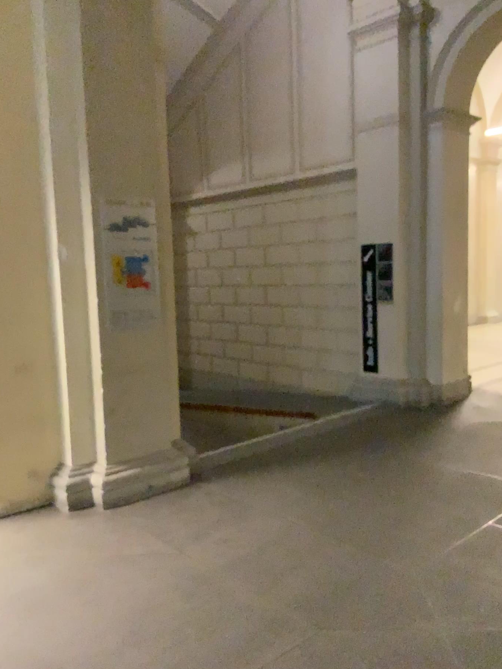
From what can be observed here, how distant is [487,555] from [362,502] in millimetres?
910

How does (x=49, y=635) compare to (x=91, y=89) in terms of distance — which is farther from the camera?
(x=91, y=89)

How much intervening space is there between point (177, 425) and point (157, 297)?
1.02 m

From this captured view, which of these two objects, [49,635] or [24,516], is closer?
[49,635]

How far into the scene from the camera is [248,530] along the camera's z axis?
11.7 feet

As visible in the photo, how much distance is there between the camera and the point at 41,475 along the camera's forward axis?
409 centimetres

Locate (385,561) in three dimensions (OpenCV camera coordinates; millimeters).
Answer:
(704, 1191, 3141)

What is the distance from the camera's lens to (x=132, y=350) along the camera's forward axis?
4179 millimetres

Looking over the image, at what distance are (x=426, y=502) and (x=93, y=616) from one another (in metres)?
2.19

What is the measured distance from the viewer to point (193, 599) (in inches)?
112

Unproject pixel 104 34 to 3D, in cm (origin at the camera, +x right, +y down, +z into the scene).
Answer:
(-96, -197, 393)

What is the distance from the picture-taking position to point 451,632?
99.0 inches

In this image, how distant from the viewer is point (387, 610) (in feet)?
8.83

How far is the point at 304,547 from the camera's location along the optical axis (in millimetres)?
3319

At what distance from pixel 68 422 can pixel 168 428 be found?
2.35 ft

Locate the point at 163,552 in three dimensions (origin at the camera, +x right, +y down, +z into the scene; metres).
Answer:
(-0.49, 1.21, 3.32)

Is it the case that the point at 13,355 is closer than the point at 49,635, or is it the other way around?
the point at 49,635

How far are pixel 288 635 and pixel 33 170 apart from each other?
315 centimetres

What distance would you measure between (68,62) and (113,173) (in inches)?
28.4

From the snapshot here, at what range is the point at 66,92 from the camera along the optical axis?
12.6 feet

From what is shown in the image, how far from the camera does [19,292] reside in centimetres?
393
